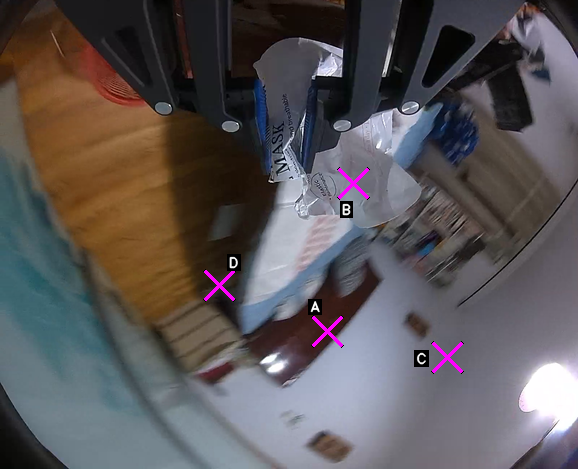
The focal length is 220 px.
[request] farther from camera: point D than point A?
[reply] No.
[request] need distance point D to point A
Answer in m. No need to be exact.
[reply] About 1.2 m.
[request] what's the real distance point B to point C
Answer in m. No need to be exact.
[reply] About 3.5 m.
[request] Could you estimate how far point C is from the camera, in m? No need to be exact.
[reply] About 2.1 m.
